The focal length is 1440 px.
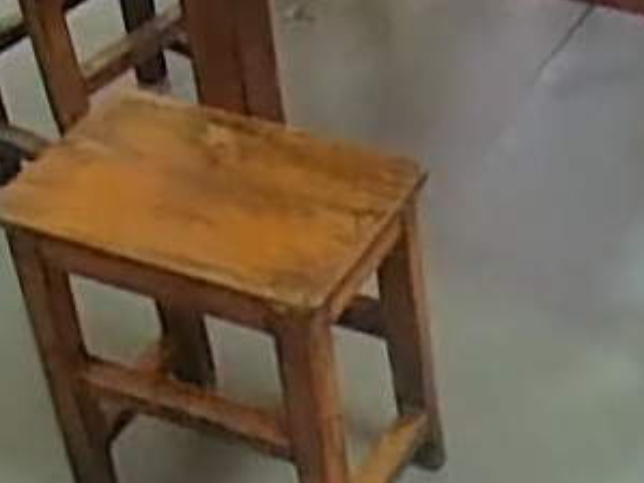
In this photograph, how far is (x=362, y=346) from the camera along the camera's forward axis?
5.266ft

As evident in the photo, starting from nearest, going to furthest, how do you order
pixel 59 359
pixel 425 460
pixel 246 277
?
pixel 246 277 → pixel 59 359 → pixel 425 460

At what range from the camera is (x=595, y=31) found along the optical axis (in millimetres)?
2529

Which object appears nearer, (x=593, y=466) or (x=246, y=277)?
(x=246, y=277)

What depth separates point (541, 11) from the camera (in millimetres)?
2587

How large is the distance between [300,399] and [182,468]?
33.4 centimetres

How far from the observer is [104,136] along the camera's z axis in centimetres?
157.8

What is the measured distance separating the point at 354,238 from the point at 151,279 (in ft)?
0.647

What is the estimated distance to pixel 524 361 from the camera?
5.935 ft

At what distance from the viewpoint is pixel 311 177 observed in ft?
4.615

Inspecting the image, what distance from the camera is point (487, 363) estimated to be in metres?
1.793

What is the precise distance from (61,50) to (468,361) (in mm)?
761

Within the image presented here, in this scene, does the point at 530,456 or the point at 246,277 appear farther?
the point at 530,456

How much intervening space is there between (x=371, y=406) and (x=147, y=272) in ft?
1.329

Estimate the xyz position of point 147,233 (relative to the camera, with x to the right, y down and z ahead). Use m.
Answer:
(-0.169, -0.007, 1.424)

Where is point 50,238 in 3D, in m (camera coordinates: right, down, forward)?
(-0.269, -0.002, 1.470)

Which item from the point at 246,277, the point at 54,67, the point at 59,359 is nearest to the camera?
the point at 246,277

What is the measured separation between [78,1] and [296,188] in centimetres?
98.9

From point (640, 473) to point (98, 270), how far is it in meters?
0.755

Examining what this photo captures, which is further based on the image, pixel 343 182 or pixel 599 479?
pixel 599 479

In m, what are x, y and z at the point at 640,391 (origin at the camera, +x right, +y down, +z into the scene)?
(0.405, 0.191, 1.802)

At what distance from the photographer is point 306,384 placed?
1399 millimetres

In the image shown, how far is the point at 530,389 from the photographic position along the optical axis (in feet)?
5.851
